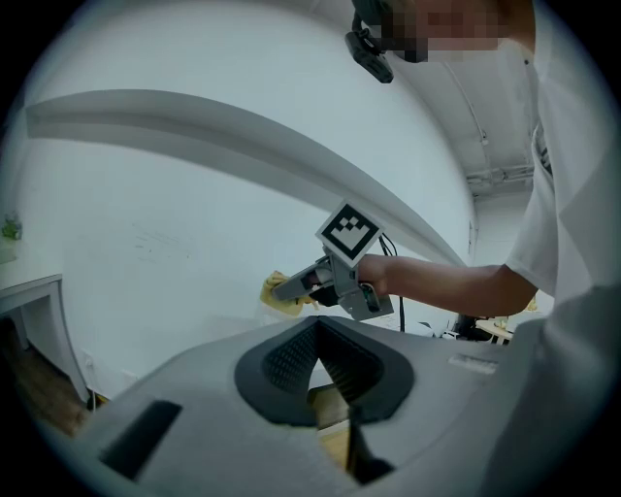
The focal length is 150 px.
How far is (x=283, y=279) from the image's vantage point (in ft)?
0.793

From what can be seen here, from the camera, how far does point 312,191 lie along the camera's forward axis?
0.609 metres

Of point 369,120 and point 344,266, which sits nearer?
point 344,266

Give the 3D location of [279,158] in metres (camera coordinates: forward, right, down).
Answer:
(0.535, -0.132, -0.362)

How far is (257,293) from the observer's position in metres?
0.513

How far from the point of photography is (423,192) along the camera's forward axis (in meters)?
0.759

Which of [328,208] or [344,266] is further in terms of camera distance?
[328,208]

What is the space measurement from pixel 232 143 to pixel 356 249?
1.998 feet

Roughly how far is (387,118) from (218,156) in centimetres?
86.4

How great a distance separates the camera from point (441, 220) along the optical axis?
3.003 feet

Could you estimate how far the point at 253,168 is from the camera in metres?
0.496

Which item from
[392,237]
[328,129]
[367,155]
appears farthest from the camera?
[392,237]

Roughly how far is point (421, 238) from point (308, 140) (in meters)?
1.184

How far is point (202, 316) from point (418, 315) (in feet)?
5.232

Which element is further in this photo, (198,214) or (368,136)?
(368,136)

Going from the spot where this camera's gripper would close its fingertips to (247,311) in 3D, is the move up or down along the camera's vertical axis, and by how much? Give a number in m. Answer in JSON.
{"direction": "down", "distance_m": 0.183}

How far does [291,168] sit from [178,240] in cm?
50.3

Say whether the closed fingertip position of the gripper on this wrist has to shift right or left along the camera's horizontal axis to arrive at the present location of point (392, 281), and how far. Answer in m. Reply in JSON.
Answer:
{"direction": "right", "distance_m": 0.110}

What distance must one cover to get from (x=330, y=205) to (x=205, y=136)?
594mm

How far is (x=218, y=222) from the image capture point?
45.0 cm

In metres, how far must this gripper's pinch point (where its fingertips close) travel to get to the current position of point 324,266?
0.084

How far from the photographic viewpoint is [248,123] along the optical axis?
38.1 cm

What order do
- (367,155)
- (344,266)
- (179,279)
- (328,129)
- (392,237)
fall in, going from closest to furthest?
(344,266) < (179,279) < (328,129) < (367,155) < (392,237)

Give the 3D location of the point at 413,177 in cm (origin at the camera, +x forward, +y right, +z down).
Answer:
(70.2, 58.7, -40.9)

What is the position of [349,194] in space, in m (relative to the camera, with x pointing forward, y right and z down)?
(0.700, 0.187, -0.267)

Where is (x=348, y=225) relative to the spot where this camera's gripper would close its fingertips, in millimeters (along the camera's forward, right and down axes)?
(58, 35, -79)

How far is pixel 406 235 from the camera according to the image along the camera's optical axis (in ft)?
3.132
